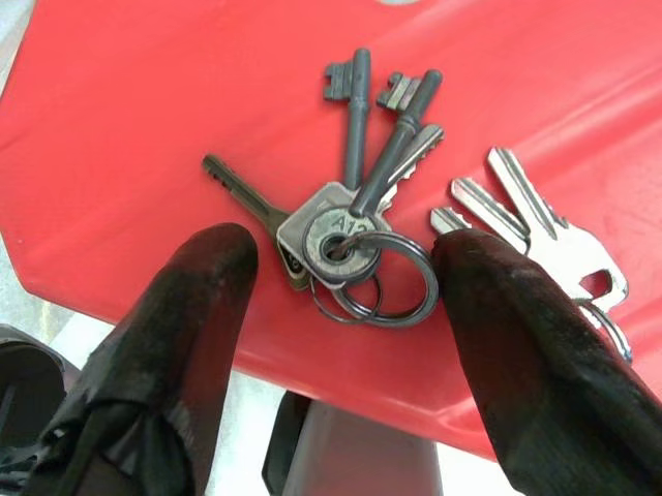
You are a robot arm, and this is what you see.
Question: From this vantage point, how far off is the spot at pixel x=161, y=105? Reply in plain English.
Answer: It's roughly 12.8 centimeters from the lens.

Question: Which one is farther, camera-wise: the spot at pixel x=121, y=173 or the spot at pixel x=237, y=283? Reply in plain English.
Answer: It would be the spot at pixel x=121, y=173.

Question: Estimate the real-world distance between the spot at pixel x=121, y=173 and the spot at pixel x=390, y=218. Reply in plain English.
Answer: It's about 8.2 centimeters.

Question: How far into the scene is the spot at pixel x=391, y=219, counting from the camera? Reply in plain English.
Answer: Looks like 11.4 centimeters.

Question: does the camera sit more than 20 centimeters from the spot at pixel x=53, y=296
True or false?
Answer: False.

